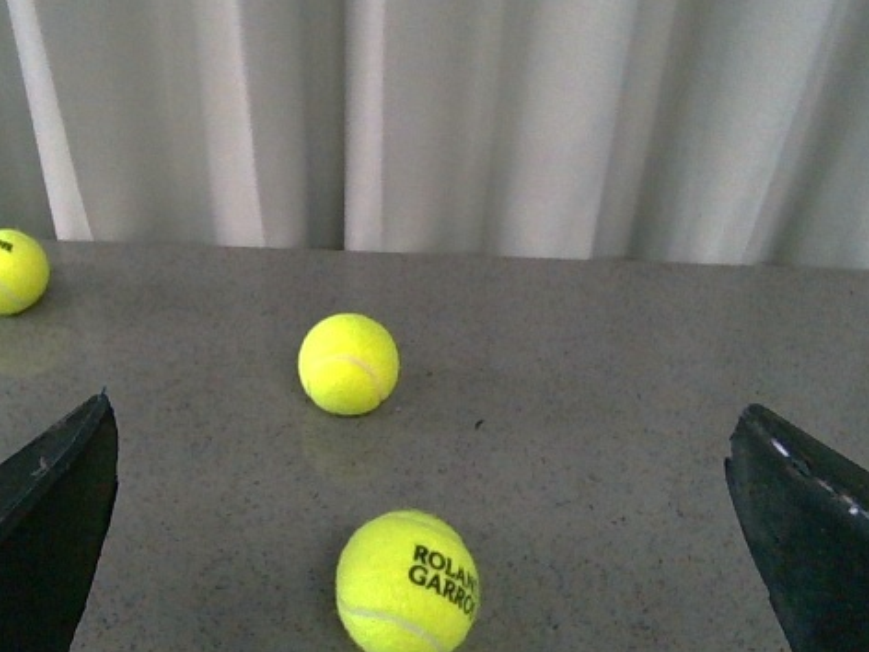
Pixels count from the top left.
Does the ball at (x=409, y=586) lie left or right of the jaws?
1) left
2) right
2
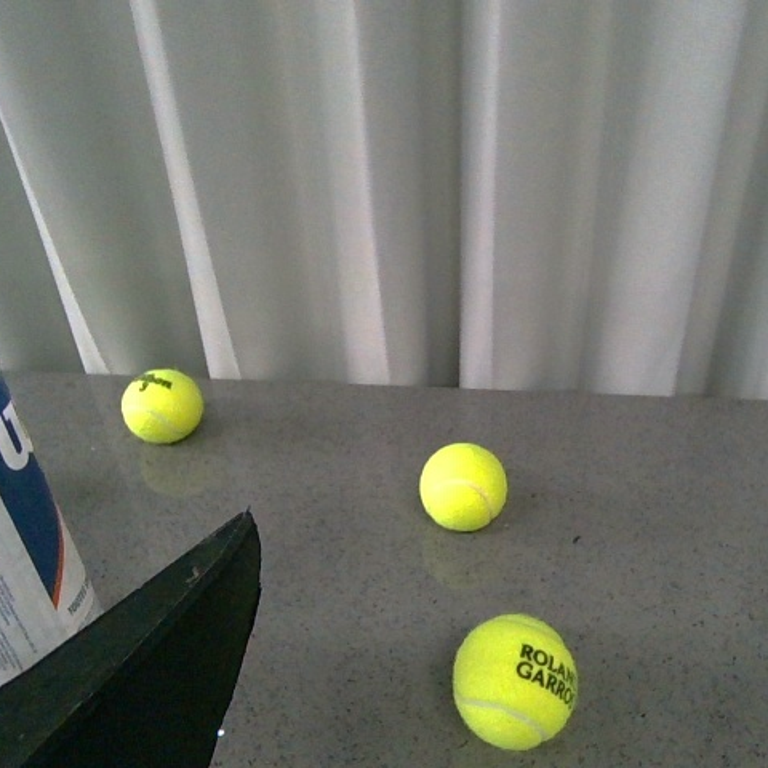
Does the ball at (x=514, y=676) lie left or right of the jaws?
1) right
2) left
1
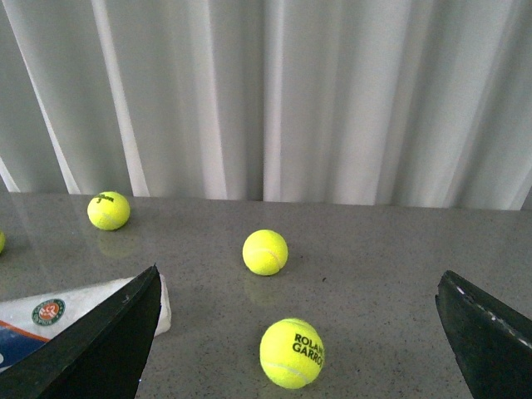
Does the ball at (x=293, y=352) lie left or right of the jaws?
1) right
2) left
1
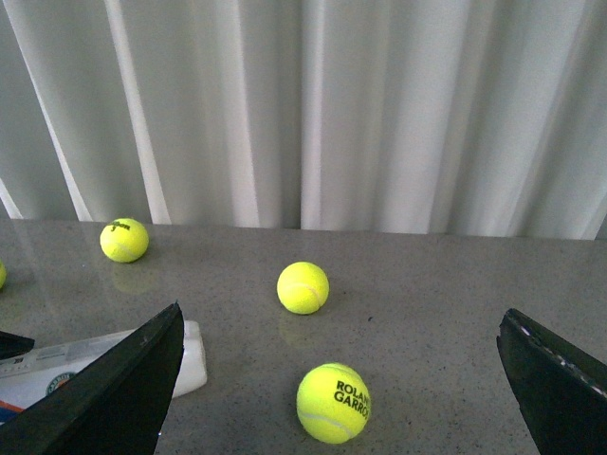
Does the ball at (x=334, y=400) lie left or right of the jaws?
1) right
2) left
1
